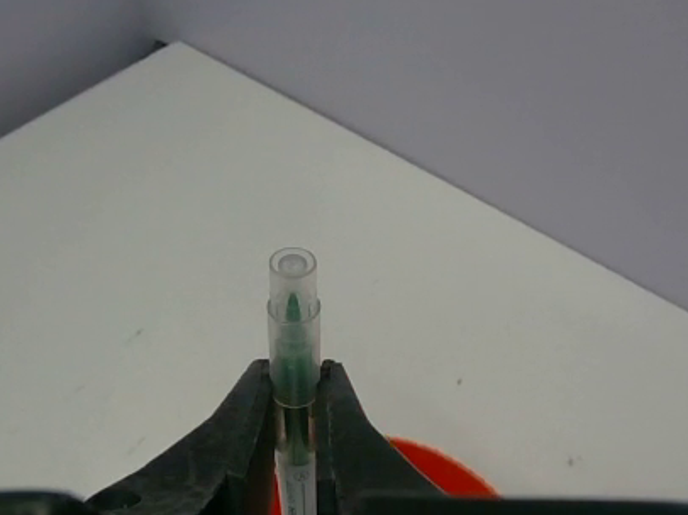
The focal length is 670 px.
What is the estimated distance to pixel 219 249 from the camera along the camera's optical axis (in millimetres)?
515

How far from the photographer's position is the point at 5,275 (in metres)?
0.512

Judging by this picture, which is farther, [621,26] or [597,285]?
[597,285]

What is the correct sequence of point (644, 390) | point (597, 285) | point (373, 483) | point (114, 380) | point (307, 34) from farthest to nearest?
1. point (307, 34)
2. point (597, 285)
3. point (114, 380)
4. point (644, 390)
5. point (373, 483)

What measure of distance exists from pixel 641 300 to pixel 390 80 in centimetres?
24.7

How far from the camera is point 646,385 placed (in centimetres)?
41.4

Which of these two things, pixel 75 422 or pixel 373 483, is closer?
pixel 373 483

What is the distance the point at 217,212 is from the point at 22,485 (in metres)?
0.251

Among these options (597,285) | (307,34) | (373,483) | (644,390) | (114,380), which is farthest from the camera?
(307,34)

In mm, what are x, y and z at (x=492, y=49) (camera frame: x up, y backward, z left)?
(135, -442, -96)

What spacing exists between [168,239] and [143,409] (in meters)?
0.153

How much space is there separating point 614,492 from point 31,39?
0.660m

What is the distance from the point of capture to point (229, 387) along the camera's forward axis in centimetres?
43.1

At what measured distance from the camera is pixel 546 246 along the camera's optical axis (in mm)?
497

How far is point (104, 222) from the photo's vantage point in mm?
545

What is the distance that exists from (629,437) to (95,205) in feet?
1.447

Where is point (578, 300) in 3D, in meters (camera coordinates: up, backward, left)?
(-0.030, -0.462, -0.162)

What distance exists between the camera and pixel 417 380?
0.426 meters

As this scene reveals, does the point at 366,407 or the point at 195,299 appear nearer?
the point at 366,407

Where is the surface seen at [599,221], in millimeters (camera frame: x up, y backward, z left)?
(25, -461, -174)

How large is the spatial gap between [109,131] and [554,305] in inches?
17.00

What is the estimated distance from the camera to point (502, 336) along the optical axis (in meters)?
0.446

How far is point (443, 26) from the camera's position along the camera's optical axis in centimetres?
46.0
